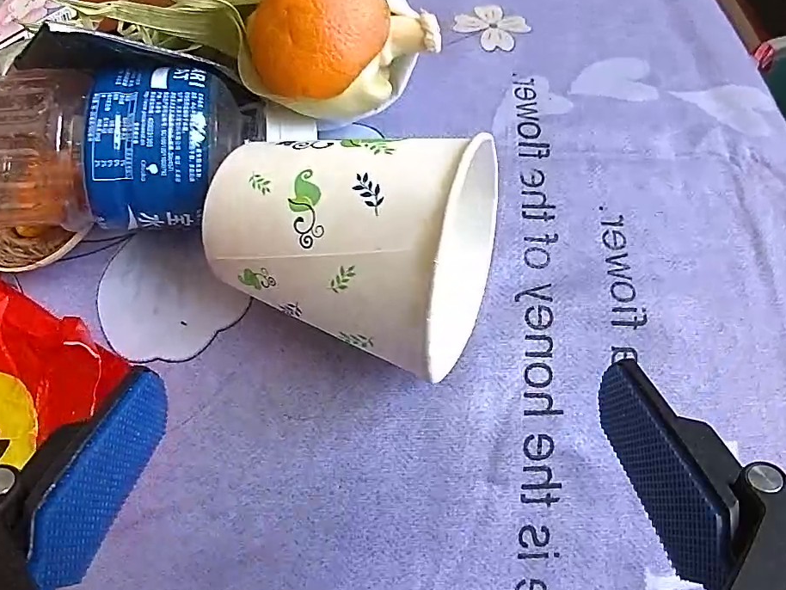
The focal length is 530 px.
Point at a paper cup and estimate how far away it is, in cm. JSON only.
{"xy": [368, 239], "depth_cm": 13.8}
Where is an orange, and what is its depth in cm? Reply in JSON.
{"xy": [320, 22], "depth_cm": 16.5}
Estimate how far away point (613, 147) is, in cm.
21.5
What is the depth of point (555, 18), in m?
0.264
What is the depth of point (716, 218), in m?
0.190
